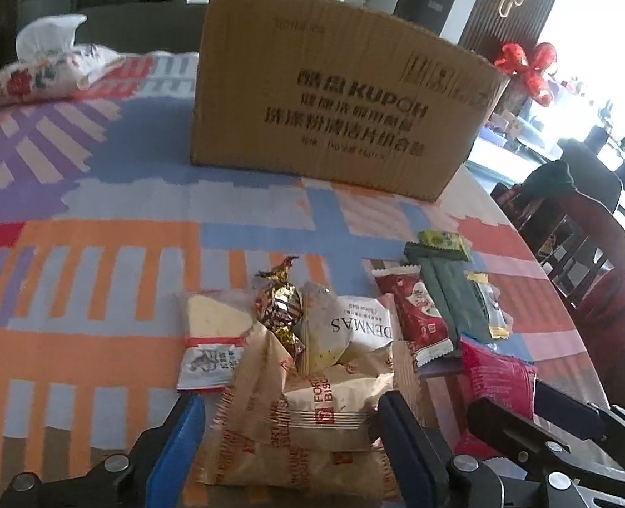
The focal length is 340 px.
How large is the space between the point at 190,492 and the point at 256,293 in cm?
10.2

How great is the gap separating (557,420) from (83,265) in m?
0.28

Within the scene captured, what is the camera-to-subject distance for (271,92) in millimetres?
219

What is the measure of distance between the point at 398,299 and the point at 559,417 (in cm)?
11.9

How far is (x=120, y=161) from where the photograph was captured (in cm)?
24.0

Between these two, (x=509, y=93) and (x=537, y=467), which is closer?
(x=537, y=467)

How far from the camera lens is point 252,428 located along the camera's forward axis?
107mm

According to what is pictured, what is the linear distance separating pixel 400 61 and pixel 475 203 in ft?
0.67

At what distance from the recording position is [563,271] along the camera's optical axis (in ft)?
1.73

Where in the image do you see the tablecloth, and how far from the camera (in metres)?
[18, 264], 0.148 metres

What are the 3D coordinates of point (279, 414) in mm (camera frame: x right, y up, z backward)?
(-11, -53, -105)

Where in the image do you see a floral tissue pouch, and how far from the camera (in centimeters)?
(51, 69), 28.2 centimeters

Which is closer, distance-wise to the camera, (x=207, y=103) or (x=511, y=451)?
(x=511, y=451)

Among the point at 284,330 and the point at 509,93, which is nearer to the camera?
the point at 284,330

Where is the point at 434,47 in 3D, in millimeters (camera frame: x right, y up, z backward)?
(87, 150, -200)

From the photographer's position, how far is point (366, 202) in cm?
28.1

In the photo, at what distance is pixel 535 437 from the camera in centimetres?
9.1

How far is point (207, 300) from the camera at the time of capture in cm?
16.0

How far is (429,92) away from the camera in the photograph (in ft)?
0.75

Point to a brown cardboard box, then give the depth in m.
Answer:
[340, 97], 0.229 m
